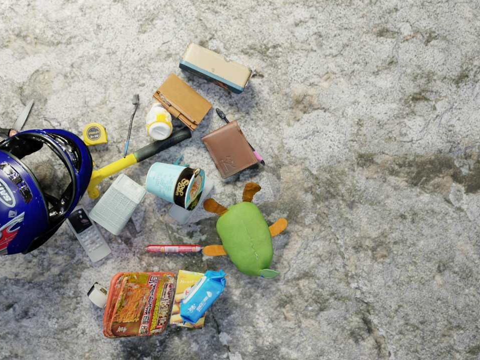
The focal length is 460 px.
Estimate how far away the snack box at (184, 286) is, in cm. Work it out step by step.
Opposite edges: (195, 272), (185, 327)
True size ≈ 14.5 cm
Size in the image = sqrt((195 - 185)^2 + (327 - 272)^2) = 56 px
Distance from the camera = focal length * true size / size in the image = 460 * 14.5 / 56 = 119.1 cm
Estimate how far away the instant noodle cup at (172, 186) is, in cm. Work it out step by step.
Opposite edges: (146, 181), (203, 190)
True size ≈ 14.1 cm
Size in the image = sqrt((203 - 146)^2 + (190 - 181)^2) = 58 px
Distance from the camera = focal length * true size / size in the image = 460 * 14.1 / 58 = 111.8 cm
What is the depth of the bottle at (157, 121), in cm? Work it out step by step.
Opposite edges: (157, 101), (157, 140)
True size ≈ 9.4 cm
Size in the image = 140 - 101 = 39 px
Distance from the camera = focal length * true size / size in the image = 460 * 9.4 / 39 = 110.9 cm
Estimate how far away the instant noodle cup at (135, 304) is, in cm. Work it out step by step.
Opposite edges: (106, 303), (172, 303)
True size ≈ 16.4 cm
Size in the image = 172 - 106 = 66 px
Distance from the camera = focal length * true size / size in the image = 460 * 16.4 / 66 = 114.3 cm
